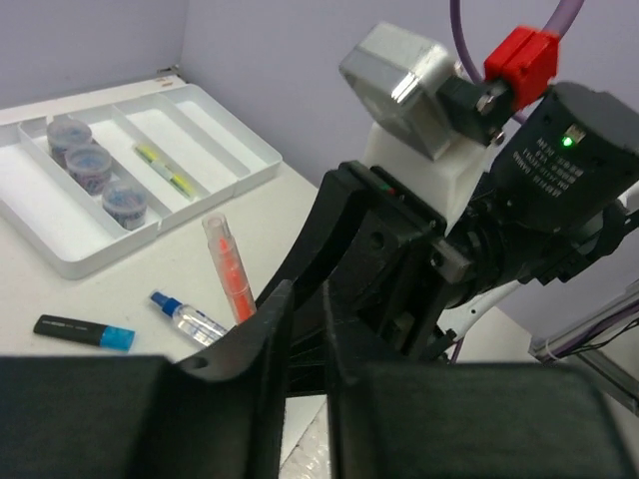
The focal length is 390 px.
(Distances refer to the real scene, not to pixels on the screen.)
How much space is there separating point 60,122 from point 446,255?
667mm

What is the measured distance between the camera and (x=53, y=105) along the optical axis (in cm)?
68.6

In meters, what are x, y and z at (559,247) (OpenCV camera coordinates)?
(0.146, 0.003, 0.241)

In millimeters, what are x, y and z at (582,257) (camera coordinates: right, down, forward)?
(162, 10, 242)

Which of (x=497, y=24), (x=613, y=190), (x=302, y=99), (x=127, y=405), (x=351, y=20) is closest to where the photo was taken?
(x=127, y=405)

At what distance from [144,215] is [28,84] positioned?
1.187ft

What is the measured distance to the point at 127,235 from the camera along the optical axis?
53.1 centimetres

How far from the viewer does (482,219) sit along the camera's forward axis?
20.8cm

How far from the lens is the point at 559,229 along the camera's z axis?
0.631ft

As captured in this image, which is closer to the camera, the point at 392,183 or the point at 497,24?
the point at 392,183

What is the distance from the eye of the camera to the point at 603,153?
6.22 inches

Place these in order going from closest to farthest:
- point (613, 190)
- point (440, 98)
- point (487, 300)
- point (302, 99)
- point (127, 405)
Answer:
point (127, 405), point (440, 98), point (613, 190), point (487, 300), point (302, 99)

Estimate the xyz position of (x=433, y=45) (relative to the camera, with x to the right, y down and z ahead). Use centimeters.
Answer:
(3.5, -6.4, 12.5)

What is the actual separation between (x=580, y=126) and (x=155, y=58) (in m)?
0.94

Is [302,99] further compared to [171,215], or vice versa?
[302,99]

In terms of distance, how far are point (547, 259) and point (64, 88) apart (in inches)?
34.02

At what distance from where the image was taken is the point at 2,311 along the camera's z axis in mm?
448

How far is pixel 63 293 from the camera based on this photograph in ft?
1.60

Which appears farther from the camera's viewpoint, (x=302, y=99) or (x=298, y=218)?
(x=302, y=99)

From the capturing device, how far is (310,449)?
18.93 inches

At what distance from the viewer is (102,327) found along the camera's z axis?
465 millimetres

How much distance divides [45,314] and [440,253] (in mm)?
488

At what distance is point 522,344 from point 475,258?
66.5 cm
